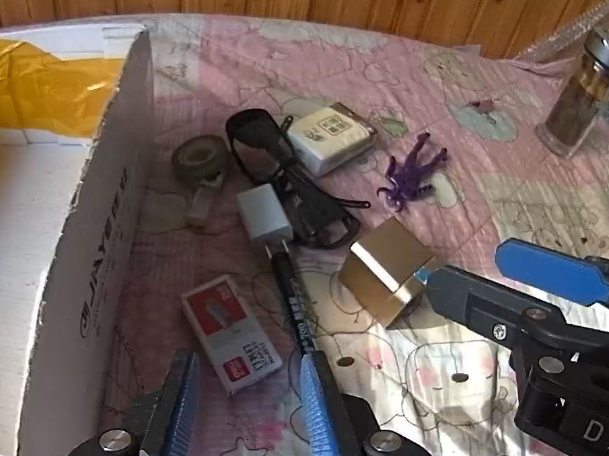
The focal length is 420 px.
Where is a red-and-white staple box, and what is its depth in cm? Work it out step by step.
Location: (232, 341)
Opposite edges: (202, 284), (257, 381)
Apparent size = √((257 − 202)² + (381 − 284)²) = 112 px
Physical size ≈ 7.0 cm
Distance from the camera = focal length × physical size ÷ apparent size = 420 × 7.0 ÷ 112 = 26.2 cm
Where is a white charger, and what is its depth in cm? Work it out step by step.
Location: (264, 213)
Opposite edges: (244, 225), (284, 209)
Apparent size = √((284 − 244)² + (225 − 209)²) = 43 px
Physical size ≈ 3.1 cm
Distance from the camera = focal length × physical size ÷ apparent size = 420 × 3.1 ÷ 43 = 30.3 cm
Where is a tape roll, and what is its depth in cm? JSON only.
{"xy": [200, 156], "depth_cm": 32.0}
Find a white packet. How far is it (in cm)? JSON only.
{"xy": [330, 136], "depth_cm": 33.8}
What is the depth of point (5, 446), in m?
0.189
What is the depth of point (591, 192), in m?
0.386
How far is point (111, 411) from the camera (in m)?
0.215
